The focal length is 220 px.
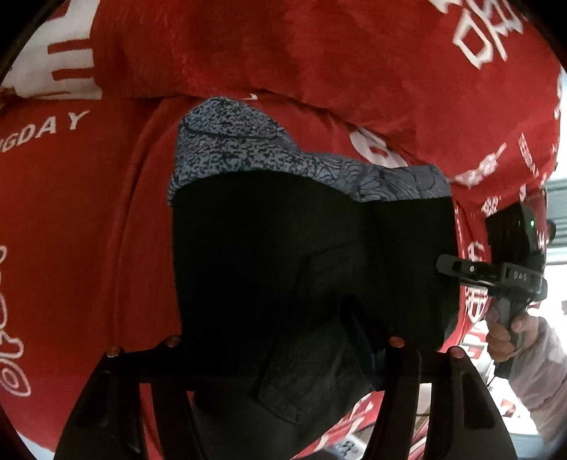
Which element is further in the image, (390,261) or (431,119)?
(431,119)

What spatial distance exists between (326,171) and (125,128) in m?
0.224

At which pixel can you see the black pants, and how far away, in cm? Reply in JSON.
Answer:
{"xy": [284, 255], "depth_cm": 11.1}

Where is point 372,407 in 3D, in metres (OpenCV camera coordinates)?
(0.139, 0.263, 0.251)

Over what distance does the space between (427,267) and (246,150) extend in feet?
0.588

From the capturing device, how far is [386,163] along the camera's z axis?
1.063 feet

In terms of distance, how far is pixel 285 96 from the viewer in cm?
25.4

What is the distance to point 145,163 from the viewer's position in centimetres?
18.1

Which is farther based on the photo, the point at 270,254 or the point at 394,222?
the point at 394,222

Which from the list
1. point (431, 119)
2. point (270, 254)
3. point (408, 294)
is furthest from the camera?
point (431, 119)

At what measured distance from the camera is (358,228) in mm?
146

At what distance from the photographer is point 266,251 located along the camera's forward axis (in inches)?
4.25

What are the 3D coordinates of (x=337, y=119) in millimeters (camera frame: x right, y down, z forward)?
(81, -189, 294)

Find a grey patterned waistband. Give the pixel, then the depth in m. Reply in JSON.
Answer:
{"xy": [230, 149], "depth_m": 0.108}

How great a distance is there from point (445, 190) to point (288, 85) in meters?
0.215

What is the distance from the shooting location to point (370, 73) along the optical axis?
0.171 m

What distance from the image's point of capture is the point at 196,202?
0.107 m

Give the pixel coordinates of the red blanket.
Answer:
(89, 212)

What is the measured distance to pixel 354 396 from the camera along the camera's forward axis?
4.81 inches

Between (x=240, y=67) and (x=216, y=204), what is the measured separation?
178 millimetres
